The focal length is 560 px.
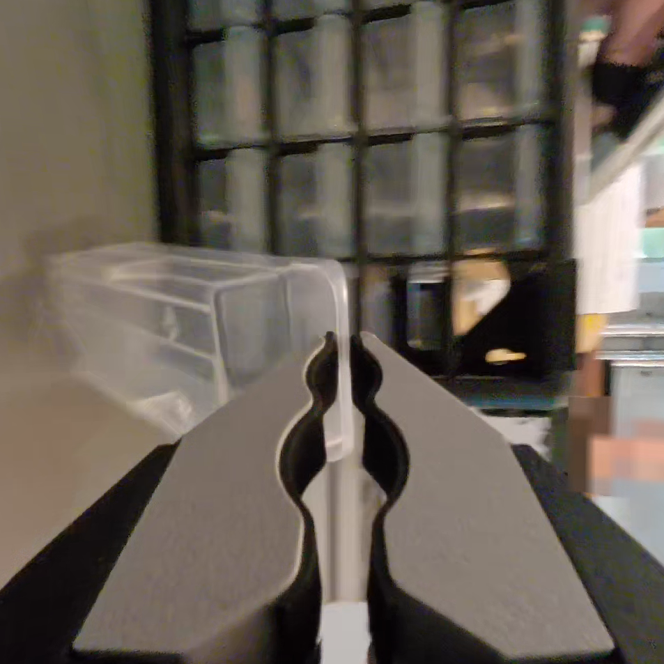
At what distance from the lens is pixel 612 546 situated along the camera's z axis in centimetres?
7.3

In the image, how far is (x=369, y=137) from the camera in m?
0.291

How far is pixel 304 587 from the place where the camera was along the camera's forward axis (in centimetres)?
6.8

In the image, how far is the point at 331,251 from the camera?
289 mm

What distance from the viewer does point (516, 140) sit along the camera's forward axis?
269mm

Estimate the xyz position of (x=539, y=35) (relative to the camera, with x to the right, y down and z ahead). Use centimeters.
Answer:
(9.4, -13.2, 26.8)

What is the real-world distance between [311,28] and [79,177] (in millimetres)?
138

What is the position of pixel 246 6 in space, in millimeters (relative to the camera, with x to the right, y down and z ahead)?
(-42, -160, 303)

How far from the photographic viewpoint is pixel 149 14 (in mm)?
314

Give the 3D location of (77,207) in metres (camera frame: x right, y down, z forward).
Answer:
(-0.110, -0.052, 0.254)

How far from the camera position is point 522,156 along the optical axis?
268 mm

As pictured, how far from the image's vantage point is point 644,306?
4.404 metres

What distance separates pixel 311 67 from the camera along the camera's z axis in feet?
0.988
